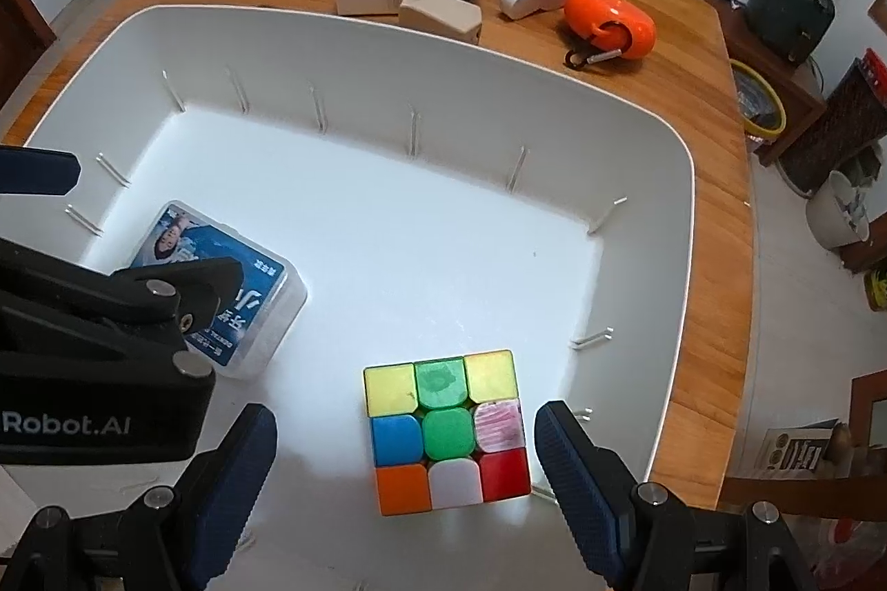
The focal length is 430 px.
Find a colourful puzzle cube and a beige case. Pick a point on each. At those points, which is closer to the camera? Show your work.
Colourful puzzle cube: at (446, 430), depth ≈ 14.0 cm
Beige case: at (443, 14), depth ≈ 24.7 cm
Compare the depths: 14.0 < 24.7
Answer: colourful puzzle cube
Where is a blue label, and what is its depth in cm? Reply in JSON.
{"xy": [256, 292], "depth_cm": 17.6}
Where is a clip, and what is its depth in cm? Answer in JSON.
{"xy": [604, 56], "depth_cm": 24.9}
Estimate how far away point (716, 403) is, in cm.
19.5
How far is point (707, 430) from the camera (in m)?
0.190
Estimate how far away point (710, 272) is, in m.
0.219
